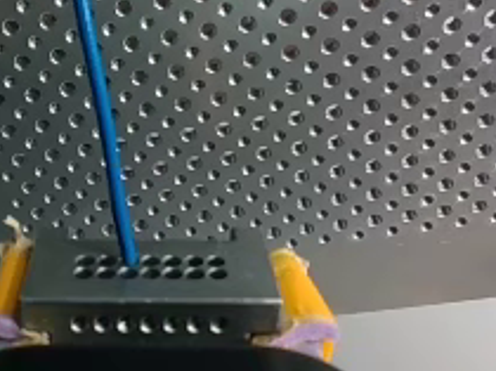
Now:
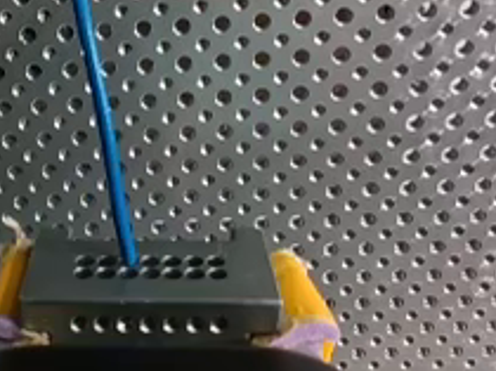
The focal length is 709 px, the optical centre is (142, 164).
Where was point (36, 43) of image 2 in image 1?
out of view
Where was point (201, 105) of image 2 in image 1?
out of view
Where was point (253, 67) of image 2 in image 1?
out of view
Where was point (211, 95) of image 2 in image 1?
out of view
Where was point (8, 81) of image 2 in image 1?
out of view
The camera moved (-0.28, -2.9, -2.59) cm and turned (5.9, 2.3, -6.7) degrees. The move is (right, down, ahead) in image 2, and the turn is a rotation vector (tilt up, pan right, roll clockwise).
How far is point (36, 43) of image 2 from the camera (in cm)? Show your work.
In image 1: out of view, so can't triangulate
Depth by eye ≈ 37.0 cm
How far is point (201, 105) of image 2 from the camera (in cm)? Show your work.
In image 1: out of view, so can't triangulate
Depth by eye ≈ 38.1 cm
